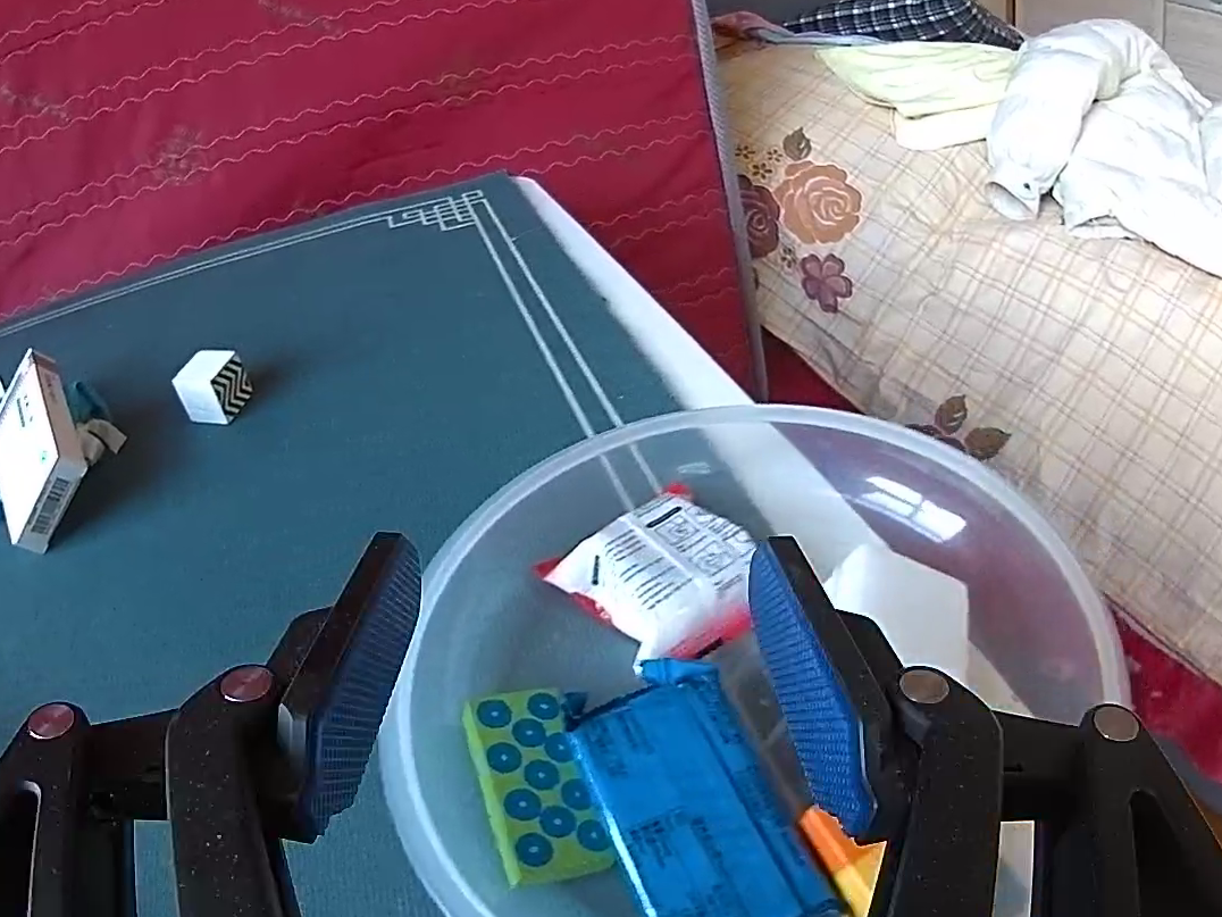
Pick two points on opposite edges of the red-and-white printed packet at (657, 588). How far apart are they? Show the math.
Real size ≈ 5.6 cm
Opposite edges: (605, 621), (747, 534)
Apparent size = √((747 − 605)² + (621 − 534)²) = 167 px
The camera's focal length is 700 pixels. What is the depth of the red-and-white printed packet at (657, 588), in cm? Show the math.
Depth = focal length × real size ÷ apparent size = 700 × 5.6 ÷ 167 = 23.5 cm
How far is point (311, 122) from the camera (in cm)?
66.9
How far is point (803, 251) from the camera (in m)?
0.932
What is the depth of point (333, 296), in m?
0.472
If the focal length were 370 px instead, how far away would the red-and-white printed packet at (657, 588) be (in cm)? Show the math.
Depth = focal length × real size ÷ apparent size = 370 × 5.6 ÷ 167 = 12.4 cm
